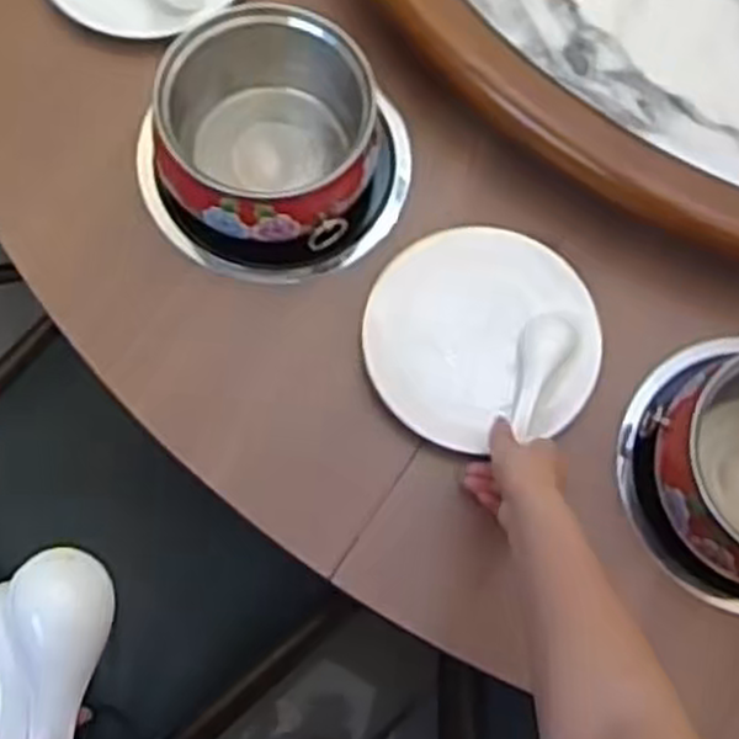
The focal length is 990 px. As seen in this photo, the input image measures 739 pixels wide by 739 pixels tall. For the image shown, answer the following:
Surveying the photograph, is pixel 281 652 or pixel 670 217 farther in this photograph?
pixel 281 652

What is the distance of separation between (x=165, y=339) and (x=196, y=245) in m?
0.08

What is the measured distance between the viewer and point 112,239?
806 mm

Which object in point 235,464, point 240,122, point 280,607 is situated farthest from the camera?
point 280,607

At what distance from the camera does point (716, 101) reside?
0.80 m

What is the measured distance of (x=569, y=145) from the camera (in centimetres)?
79.3

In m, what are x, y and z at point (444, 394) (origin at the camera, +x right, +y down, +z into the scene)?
(0.058, 0.020, 0.763)

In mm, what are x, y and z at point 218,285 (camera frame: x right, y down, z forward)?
(-120, -67, 796)

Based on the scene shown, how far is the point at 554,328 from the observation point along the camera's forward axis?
768 millimetres

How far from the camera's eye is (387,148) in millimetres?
849

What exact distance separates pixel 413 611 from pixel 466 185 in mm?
344

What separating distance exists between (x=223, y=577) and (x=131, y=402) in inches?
12.46

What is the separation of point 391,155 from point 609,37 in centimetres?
19.7

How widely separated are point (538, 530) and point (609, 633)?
0.10 m

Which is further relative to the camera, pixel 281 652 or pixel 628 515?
pixel 281 652

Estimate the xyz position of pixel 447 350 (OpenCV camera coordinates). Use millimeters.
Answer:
(61, -15, 771)

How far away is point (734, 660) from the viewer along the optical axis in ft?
2.33

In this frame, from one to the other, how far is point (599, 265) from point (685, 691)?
1.106 ft

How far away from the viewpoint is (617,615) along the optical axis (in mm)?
501

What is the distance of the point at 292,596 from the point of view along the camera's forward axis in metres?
1.02

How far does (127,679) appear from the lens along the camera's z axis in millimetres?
1013

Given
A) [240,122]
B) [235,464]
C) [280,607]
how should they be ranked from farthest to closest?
1. [280,607]
2. [240,122]
3. [235,464]

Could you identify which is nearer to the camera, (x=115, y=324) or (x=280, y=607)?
(x=115, y=324)
